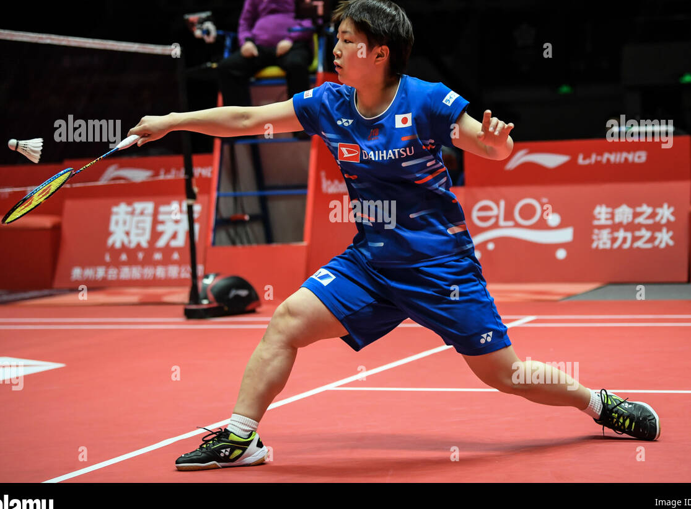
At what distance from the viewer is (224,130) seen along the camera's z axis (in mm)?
3767

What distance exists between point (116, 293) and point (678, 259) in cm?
616

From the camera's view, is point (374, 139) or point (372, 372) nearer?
point (374, 139)

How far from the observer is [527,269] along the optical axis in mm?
10071

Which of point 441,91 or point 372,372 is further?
point 372,372

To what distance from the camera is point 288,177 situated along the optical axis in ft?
35.3

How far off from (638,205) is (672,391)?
211 inches

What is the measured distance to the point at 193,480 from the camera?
132 inches

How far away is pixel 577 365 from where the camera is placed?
5.57m

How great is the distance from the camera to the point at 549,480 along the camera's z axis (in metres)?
3.21

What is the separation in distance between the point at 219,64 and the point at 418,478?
6.95 metres

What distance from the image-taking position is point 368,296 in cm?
365

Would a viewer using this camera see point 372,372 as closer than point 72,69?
Yes

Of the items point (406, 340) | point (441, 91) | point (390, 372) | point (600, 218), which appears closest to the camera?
point (441, 91)

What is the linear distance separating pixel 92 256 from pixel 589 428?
831cm

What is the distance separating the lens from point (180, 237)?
10808 mm

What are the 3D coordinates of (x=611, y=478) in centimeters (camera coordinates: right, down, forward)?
(91, 77, 320)

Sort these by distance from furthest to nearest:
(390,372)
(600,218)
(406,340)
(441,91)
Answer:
1. (600,218)
2. (406,340)
3. (390,372)
4. (441,91)

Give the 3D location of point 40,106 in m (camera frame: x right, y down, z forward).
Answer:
(-2.41, -1.17, 7.42)

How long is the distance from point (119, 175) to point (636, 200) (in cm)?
609

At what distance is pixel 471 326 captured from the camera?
3.53m

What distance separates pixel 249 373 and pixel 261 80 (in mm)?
6834

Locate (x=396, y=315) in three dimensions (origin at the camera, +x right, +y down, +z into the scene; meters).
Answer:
(0.20, 0.24, 3.74)
